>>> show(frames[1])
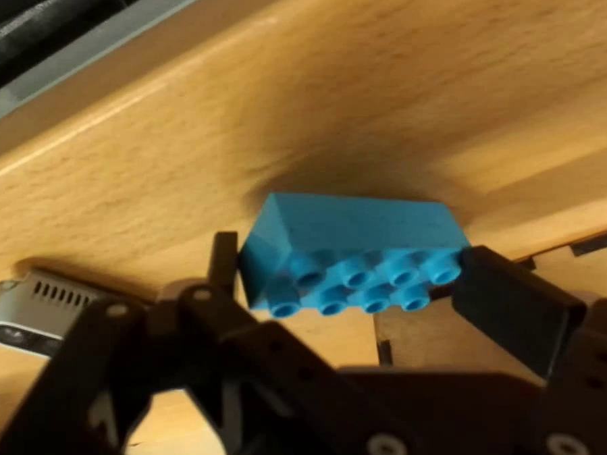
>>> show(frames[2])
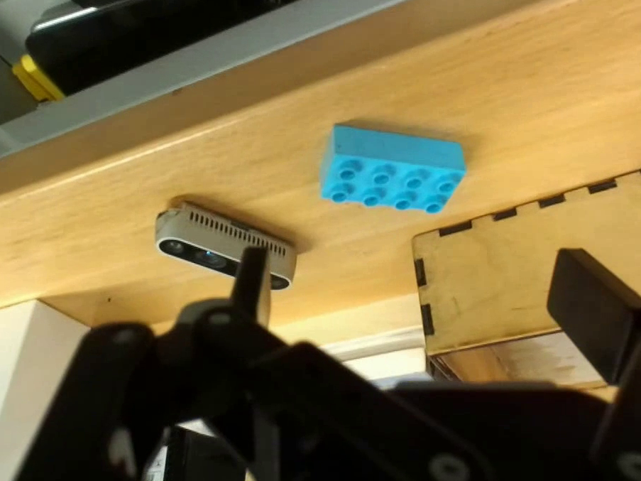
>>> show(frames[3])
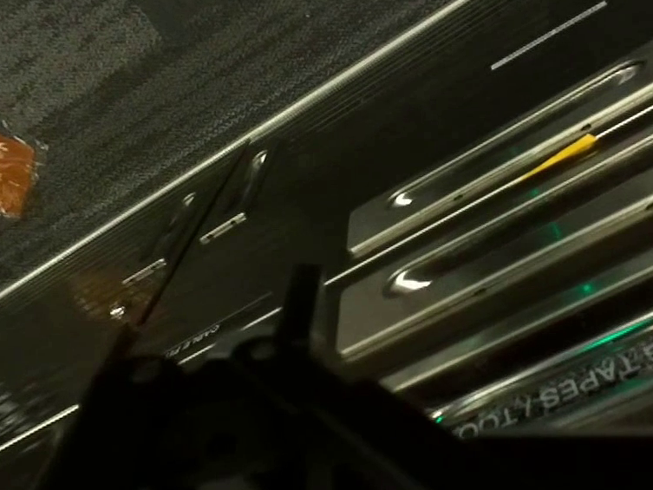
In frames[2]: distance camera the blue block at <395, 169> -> around 24.2 cm
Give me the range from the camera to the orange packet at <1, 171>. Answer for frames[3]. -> around 114.8 cm
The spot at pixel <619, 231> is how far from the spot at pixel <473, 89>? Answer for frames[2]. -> around 10.9 cm
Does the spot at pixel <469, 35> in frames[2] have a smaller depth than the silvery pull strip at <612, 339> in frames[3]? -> no
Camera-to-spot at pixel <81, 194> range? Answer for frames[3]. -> around 115.9 cm
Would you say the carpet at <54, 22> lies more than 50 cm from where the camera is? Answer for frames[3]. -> yes
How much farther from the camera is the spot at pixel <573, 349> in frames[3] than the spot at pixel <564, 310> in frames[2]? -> 2.9 cm
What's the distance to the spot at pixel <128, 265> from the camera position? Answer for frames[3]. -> around 67.4 cm
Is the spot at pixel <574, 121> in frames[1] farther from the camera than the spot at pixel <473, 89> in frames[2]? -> no
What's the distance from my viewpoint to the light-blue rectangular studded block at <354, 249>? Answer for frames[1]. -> around 13.5 cm
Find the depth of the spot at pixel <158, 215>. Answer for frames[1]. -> around 16.5 cm
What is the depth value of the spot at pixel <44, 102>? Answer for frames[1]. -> around 16.0 cm
